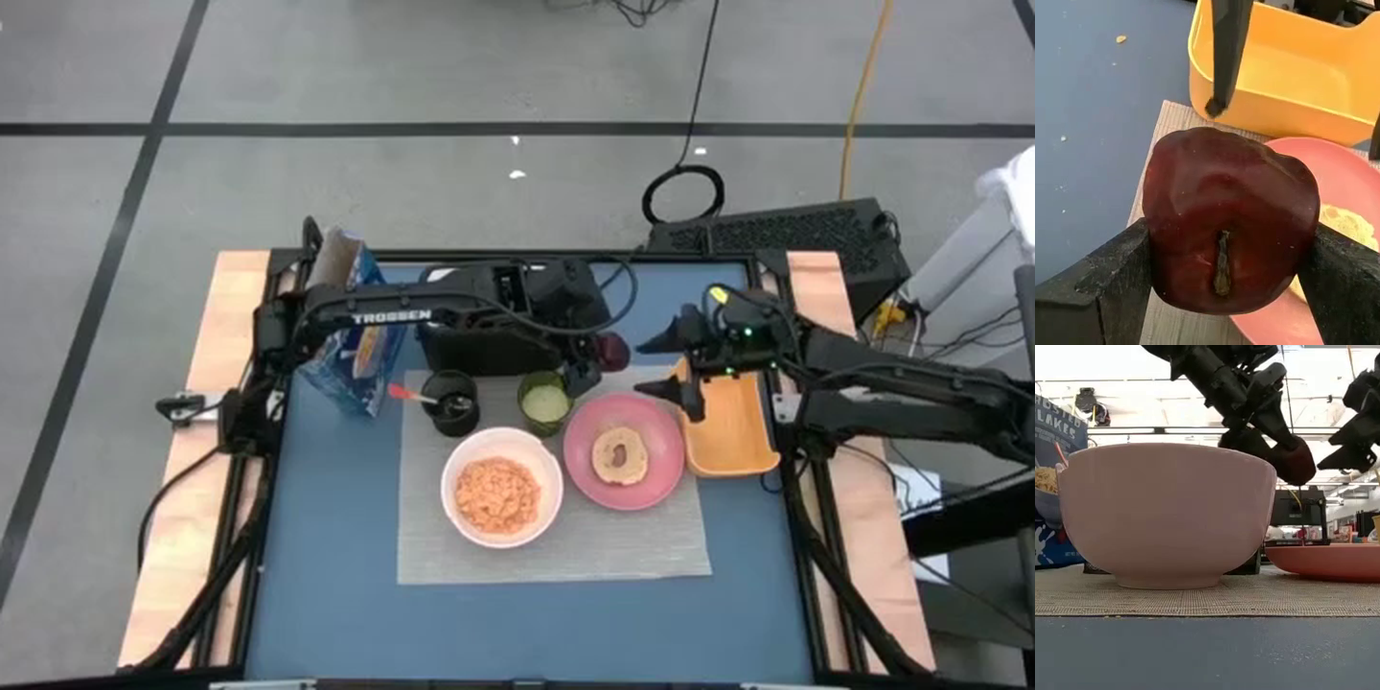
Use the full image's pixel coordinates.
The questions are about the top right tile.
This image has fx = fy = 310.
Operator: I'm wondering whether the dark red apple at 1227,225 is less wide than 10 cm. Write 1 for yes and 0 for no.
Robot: 1
